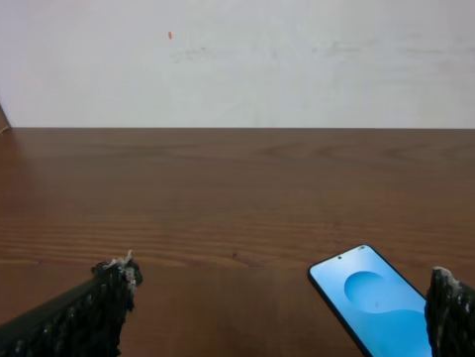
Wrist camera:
<question>Relative to the gripper, how far over to the left or right is the phone? [mm]</question>
<answer>80 to the right</answer>
<question>What's the forward offset of the phone from the fingertips along the tool axis? [mm]</question>
<answer>129</answer>
<question>For pointing straight at the phone, is the needed shift up or down in the camera frame?</question>
<answer>down</answer>
